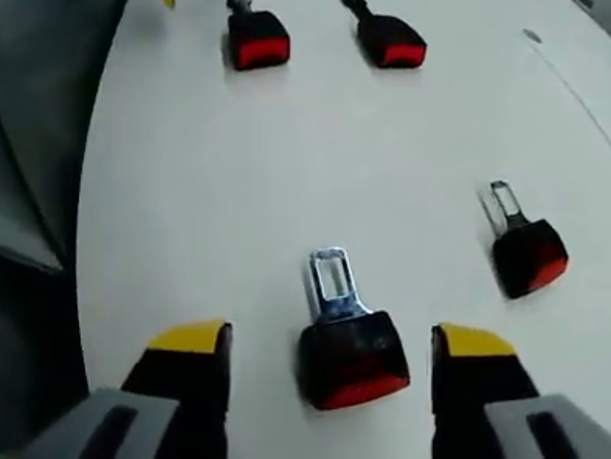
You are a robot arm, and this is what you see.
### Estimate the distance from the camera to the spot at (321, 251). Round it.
19cm from the camera.

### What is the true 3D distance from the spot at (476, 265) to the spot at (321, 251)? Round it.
Close to 11cm.

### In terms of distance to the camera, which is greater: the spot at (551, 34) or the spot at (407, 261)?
The spot at (551, 34).

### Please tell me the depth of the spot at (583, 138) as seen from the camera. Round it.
Depth: 27cm.

